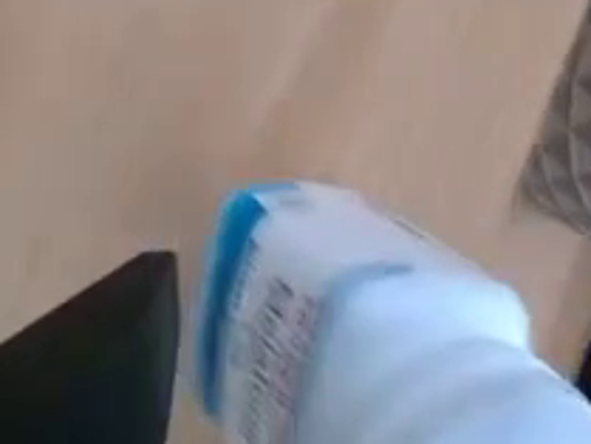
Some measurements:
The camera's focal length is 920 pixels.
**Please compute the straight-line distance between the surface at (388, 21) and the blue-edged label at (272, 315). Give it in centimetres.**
7

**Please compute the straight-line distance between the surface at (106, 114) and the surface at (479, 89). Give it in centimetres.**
8

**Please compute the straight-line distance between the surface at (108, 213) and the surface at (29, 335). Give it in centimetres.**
9

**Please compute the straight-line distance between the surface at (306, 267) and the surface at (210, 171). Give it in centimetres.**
5

